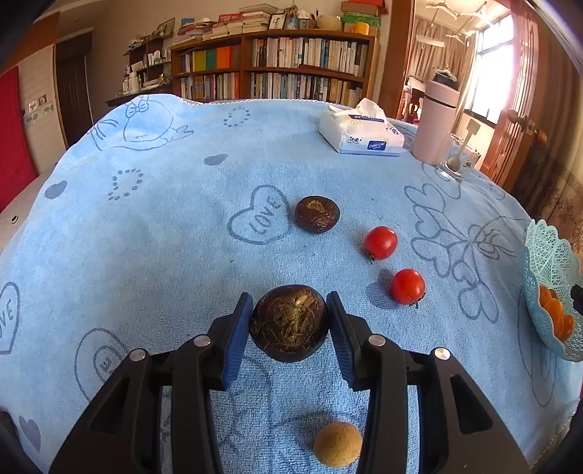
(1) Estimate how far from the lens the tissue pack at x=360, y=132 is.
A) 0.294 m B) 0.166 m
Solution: A) 0.294 m
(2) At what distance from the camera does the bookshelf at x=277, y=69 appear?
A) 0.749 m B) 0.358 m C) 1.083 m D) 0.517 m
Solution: C) 1.083 m
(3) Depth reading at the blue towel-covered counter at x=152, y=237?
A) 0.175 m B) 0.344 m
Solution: A) 0.175 m
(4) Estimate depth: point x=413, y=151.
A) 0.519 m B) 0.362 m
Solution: B) 0.362 m
